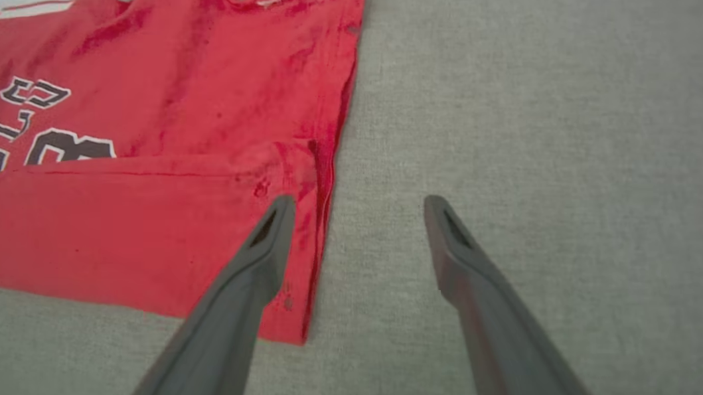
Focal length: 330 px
How far is the garment at (x=149, y=130) from where the picture was taken, in cm? Round it. Number only.
21
How far into the scene is the point at (x=619, y=257), counting from the camera, in cm? Round it. Number only.
15
Depth order question: does the point at (x=350, y=360) come after the point at (x=180, y=228) going away from the camera?
Nope
Please estimate how far the garment at (x=149, y=130) lies from the point at (x=99, y=352). (in cm) Round it. Number only.
13
Does the point at (x=418, y=14) or the point at (x=354, y=282) sit farther from the camera?
point at (x=418, y=14)
